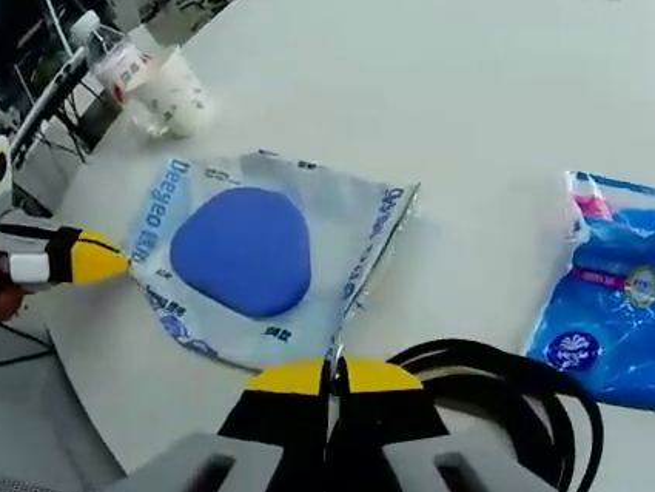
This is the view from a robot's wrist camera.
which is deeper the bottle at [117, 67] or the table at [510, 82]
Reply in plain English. Depth comparison of the bottle at [117, 67] and the table at [510, 82]: the farther is the bottle.
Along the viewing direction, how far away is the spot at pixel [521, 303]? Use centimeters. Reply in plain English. Seen from the camera, the spot at pixel [521, 303] lies at a depth of 12.4cm.
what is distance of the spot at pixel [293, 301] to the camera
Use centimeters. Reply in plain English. The depth of the spot at pixel [293, 301] is 16.2cm.
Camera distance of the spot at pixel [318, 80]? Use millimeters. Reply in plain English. The spot at pixel [318, 80] appears at a camera distance of 258mm.
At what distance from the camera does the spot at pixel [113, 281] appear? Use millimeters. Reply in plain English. Looking through the camera, the spot at pixel [113, 281] is about 247mm away.
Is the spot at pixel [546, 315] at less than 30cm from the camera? Yes.
